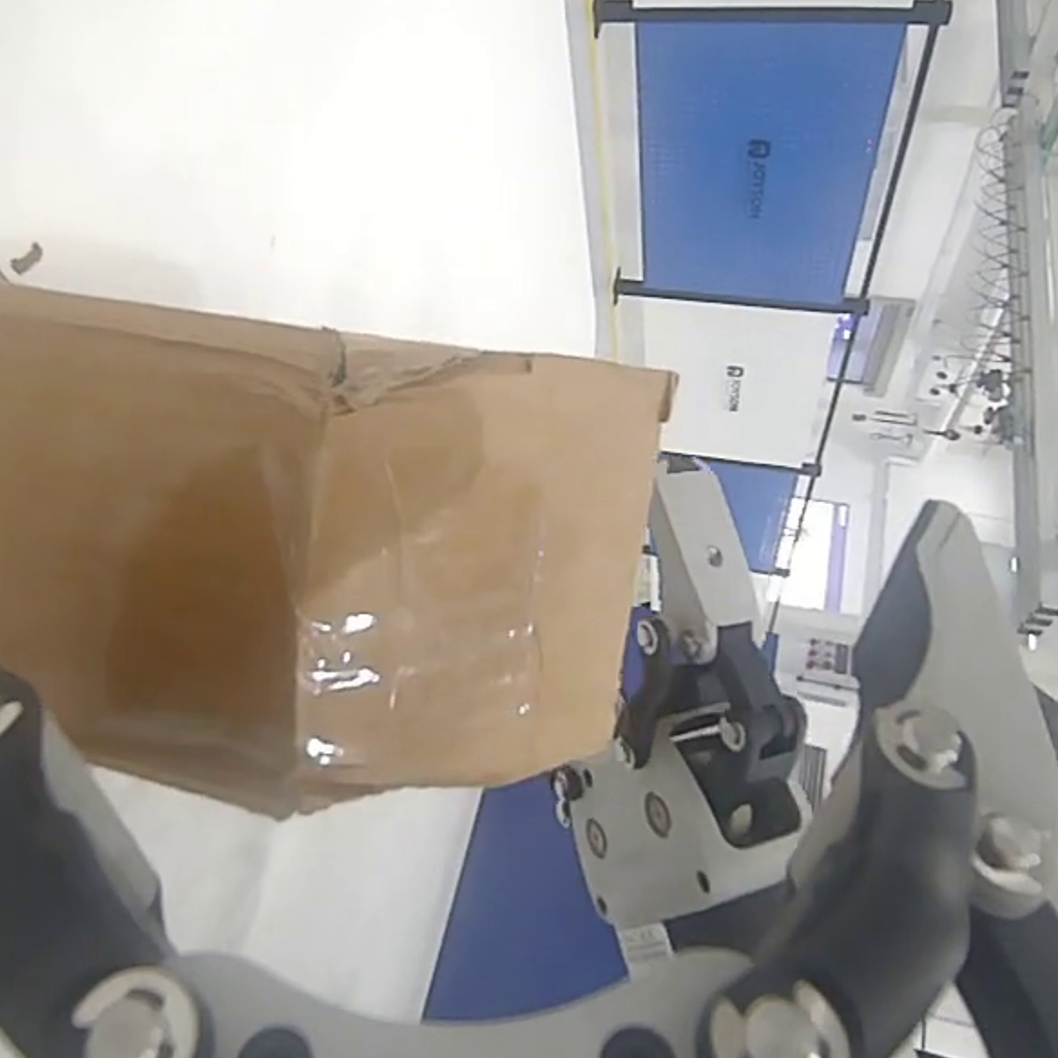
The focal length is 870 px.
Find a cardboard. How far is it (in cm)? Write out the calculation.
Location: (278, 567)
Edges: (235, 804), (298, 328)
Size in the image = √((298 - 235)² + (804 - 328)²) = 480 px
True size ≈ 7.0 cm
Depth = focal length × true size / size in the image = 870 × 7.0 / 480 = 12.7 cm
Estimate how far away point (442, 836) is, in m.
0.525
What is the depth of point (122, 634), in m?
0.130
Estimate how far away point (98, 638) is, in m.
0.131
